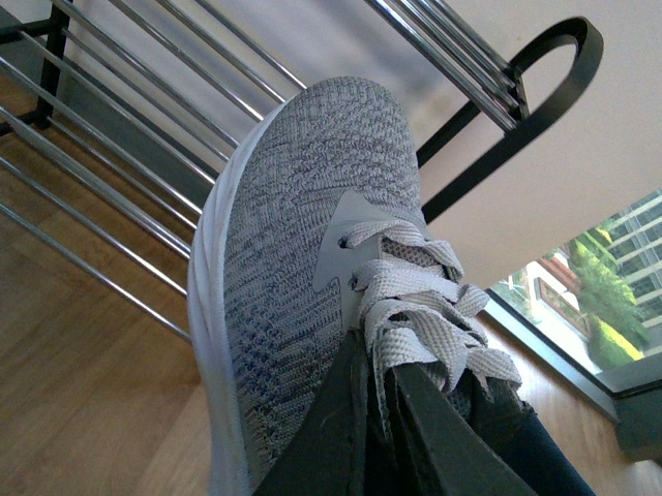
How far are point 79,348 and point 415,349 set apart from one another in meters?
0.562

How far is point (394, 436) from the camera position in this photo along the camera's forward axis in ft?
0.240

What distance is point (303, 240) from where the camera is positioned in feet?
0.408

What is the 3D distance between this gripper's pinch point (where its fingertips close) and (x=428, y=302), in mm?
18

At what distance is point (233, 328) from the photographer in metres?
0.116

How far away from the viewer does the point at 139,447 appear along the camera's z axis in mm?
497

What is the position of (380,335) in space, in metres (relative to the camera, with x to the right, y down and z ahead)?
(0.010, 0.017, 0.083)

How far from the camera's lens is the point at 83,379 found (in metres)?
0.503

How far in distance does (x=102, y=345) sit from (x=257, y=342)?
51.9cm

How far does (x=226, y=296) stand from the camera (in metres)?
0.122

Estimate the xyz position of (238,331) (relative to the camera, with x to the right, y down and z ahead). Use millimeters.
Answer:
(-26, 22, 115)

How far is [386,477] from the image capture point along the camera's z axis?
76mm

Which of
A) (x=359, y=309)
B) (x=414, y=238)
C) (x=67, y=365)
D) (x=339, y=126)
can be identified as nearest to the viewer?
(x=359, y=309)

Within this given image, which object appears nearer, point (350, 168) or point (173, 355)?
point (350, 168)

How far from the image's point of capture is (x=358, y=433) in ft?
0.211

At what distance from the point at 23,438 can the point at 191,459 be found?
0.609 ft

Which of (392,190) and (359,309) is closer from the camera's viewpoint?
(359,309)

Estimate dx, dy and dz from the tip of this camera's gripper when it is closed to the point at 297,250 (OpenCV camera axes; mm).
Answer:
(-19, -22, 21)

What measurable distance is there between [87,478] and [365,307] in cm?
51.5

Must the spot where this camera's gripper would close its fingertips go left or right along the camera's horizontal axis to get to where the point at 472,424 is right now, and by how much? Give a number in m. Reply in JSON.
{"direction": "right", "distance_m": 0.028}

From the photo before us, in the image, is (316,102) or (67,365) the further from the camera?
(67,365)

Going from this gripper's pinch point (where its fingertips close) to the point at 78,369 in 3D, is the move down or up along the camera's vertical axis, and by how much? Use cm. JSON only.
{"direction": "down", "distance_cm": 12.2}

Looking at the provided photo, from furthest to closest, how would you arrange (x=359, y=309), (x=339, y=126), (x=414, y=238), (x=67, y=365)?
(x=67, y=365) > (x=339, y=126) > (x=414, y=238) > (x=359, y=309)

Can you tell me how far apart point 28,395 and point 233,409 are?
0.496m

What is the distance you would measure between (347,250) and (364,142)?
5.8 cm

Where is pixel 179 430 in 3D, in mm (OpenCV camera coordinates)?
(-196, 230, 533)

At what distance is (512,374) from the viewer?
10.3 centimetres
